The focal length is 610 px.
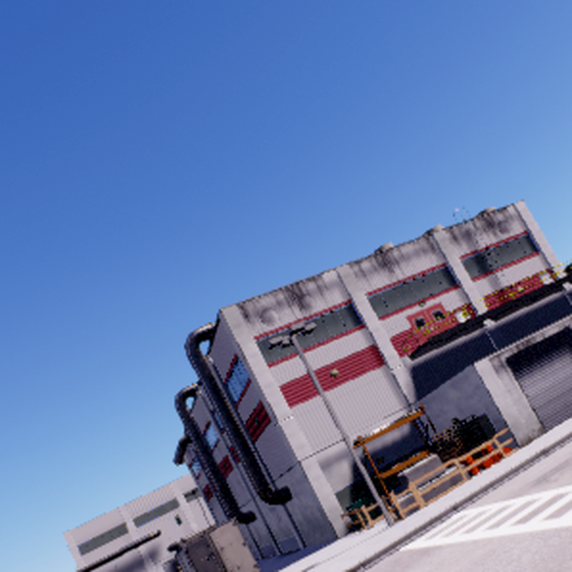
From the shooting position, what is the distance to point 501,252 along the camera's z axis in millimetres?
44084

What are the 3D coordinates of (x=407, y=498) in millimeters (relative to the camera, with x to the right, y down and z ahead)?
(5549, 9713, 26281)

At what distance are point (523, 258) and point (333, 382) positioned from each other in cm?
1824

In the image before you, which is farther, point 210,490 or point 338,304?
point 210,490

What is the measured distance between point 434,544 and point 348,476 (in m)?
16.7

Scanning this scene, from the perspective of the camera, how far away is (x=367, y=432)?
3561 cm

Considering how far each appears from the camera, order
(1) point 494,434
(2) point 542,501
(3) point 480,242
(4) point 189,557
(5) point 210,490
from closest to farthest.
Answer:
(2) point 542,501 → (4) point 189,557 → (1) point 494,434 → (3) point 480,242 → (5) point 210,490

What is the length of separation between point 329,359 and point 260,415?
222 inches

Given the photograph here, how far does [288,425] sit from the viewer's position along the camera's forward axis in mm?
34659

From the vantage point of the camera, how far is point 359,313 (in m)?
38.9

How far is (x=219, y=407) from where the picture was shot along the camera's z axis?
39.7m

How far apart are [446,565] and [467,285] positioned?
29.7 meters

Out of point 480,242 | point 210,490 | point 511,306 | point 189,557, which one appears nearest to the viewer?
point 189,557

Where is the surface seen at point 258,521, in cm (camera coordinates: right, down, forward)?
(-226, 1997, 4990)

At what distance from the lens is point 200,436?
52.1m

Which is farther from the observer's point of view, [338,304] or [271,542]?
[271,542]

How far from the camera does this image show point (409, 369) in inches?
1500

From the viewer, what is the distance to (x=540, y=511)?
14398 mm

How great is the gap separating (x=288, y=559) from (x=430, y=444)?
38.6 feet

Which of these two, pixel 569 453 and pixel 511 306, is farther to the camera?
pixel 511 306

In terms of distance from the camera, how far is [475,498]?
2205cm

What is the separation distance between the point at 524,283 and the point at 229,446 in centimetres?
2623

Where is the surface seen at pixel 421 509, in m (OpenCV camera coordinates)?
(6.09, 10.12, 25.85)
